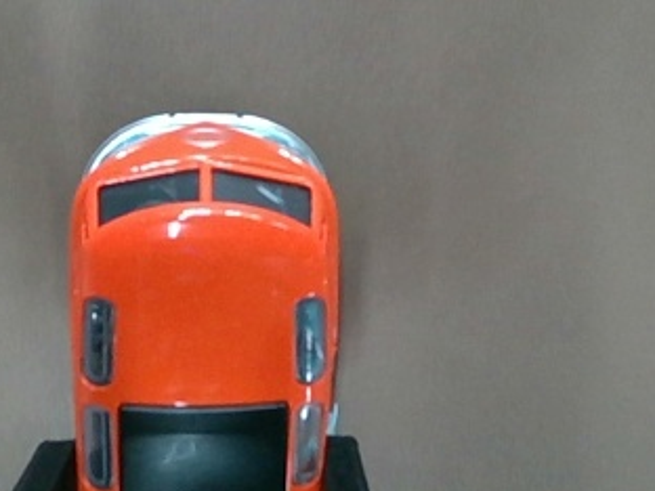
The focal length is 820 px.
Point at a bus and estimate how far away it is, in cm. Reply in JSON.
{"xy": [204, 212], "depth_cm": 13.0}
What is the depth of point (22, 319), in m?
0.174
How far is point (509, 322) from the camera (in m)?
0.178
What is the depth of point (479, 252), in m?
0.175
